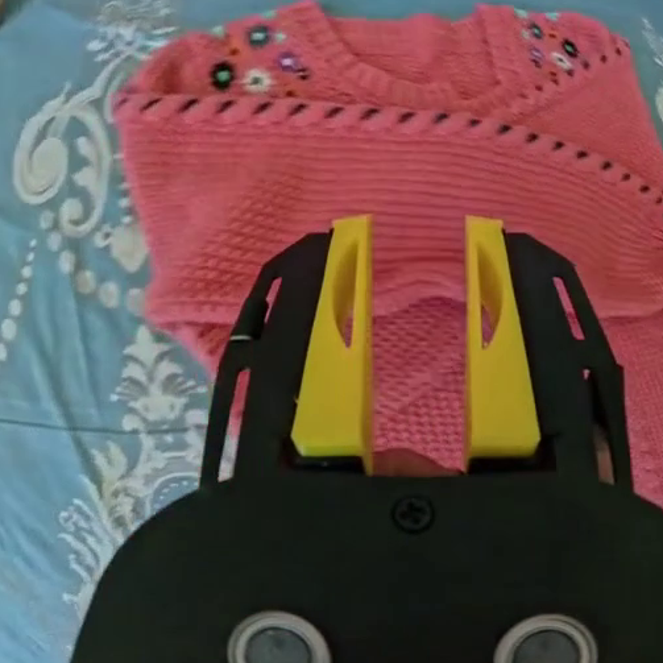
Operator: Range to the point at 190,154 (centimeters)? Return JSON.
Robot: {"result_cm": 23.5}
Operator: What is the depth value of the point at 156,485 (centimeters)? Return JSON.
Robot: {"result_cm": 27.2}
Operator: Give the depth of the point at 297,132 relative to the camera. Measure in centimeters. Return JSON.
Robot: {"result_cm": 23.8}
